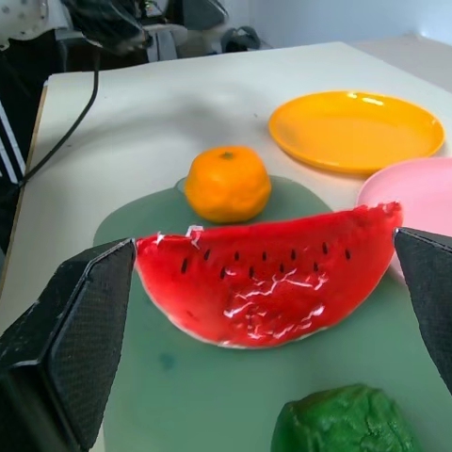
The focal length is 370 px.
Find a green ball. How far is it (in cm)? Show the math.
Position in the image: (347, 422)
Endpoints: (278, 417), (404, 417)
Apparent size = 404 - 278 = 126 px
Real size ≈ 5.3 cm
Distance from the camera = focal length · real size / apparent size = 370 · 5.3 / 126 = 15.6 cm
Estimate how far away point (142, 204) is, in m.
0.349
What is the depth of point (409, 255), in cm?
9.1
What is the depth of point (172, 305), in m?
0.201
